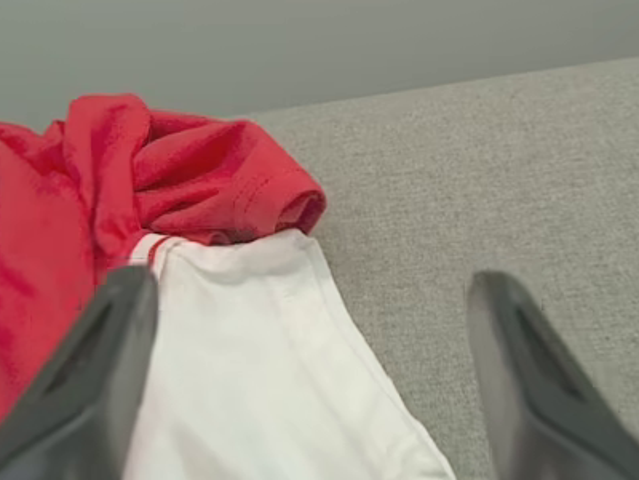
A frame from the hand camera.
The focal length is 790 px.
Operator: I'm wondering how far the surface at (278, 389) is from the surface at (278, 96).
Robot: Approximately 43.3 centimeters
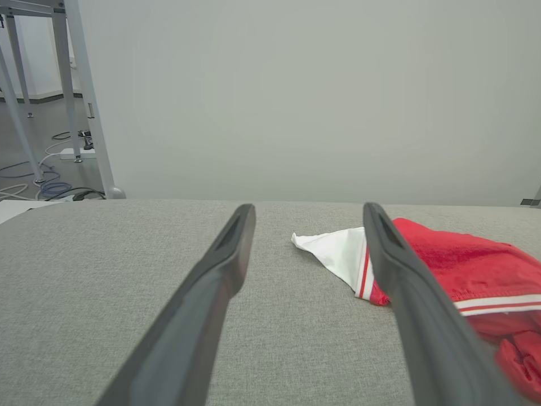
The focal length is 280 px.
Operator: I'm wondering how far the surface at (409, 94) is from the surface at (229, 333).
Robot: Approximately 61.6 centimeters
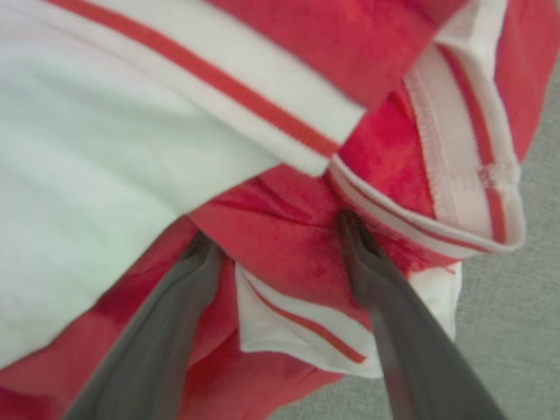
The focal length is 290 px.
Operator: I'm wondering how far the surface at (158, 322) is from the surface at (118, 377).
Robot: Approximately 1.3 centimeters
